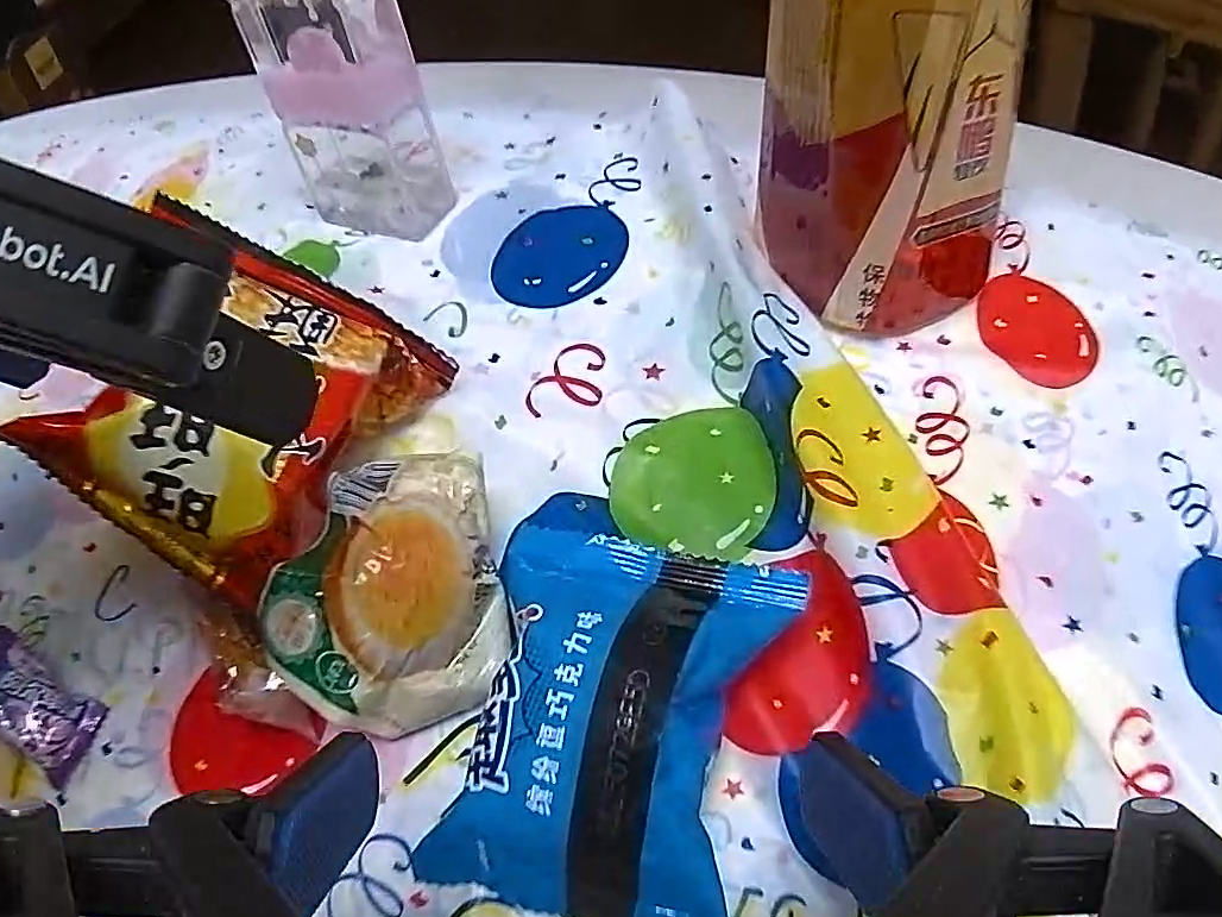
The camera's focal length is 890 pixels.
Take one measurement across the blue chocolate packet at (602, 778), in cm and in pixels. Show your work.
Physical size ≈ 8.2 cm
Edges: (564, 915), (666, 553)
Size in the image = √((666 - 564)² + (915 - 553)²) = 376 px
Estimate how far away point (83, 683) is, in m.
0.223
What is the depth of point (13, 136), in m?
0.425
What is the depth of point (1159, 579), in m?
0.199
